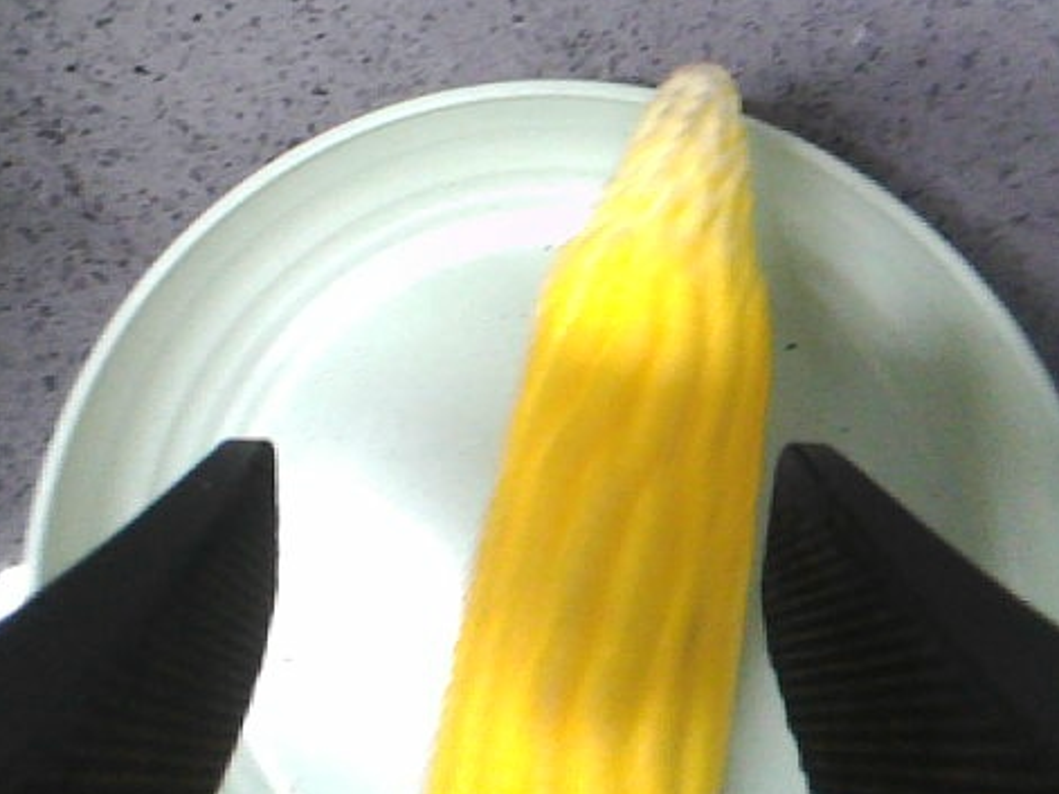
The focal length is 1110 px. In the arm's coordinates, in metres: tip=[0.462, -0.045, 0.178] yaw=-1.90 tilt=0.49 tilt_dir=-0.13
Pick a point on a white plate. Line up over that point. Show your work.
White plate: at (338, 316)
Going straight down, the gripper lands at: (557, 483)
Gap right in the picture ≈ -0.049 m
Gap up in the picture ≈ 0.028 m
Picture right, in the arm's axes = (cos(yaw), sin(yaw)) = (cos(-1.90), sin(-1.90)) = (-0.323, -0.946)
Picture up, in the arm's axes = (-sin(yaw), cos(yaw)) = (0.946, -0.323)
Move = gap right × picture right + gap up × picture up = -0.049 × (-0.323, -0.946) + 0.028 × (0.946, -0.323) = (0.042, 0.037) m
Goal = tip + move = (0.462, -0.045) + (0.042, 0.037) = (0.504, -0.008) m
Distance to move = √(0.042² + 0.037²) = 0.056 m
Lined up to begin with (within 0.02 m)? 0.056 ≥ 0.02, so no
